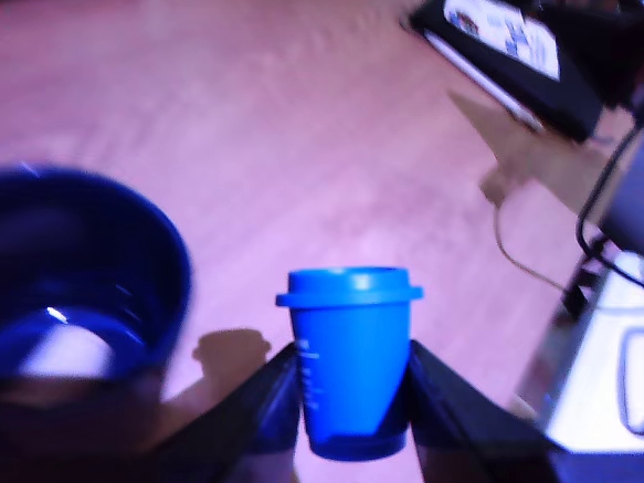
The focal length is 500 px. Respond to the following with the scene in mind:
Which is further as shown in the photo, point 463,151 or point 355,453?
point 463,151

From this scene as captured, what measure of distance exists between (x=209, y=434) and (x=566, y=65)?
1.879ft

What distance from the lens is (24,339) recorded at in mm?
211

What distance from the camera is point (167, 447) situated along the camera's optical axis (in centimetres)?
8.0

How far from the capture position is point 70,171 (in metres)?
0.17

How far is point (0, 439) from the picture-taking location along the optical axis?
5.48 inches

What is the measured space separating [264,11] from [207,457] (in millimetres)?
422

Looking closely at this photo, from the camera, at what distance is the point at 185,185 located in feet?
0.98

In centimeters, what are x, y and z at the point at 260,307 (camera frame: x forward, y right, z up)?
(27.0, -3.3, -3.6)

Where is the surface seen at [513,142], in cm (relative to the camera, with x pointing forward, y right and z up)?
(45.2, 17.4, 9.0)

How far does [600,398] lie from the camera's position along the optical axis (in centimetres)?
31.4

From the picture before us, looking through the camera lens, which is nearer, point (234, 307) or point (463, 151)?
point (234, 307)

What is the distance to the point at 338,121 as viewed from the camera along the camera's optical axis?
383 mm

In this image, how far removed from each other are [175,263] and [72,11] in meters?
0.27

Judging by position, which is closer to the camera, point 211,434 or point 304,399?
point 211,434

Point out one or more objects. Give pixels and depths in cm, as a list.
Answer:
- cream-white capsule (67, 352): 19.2 cm
- booklet (505, 44): 51.2 cm

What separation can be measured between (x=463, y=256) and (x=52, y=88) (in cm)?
28.2

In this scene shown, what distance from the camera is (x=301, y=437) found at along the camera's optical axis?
240 millimetres
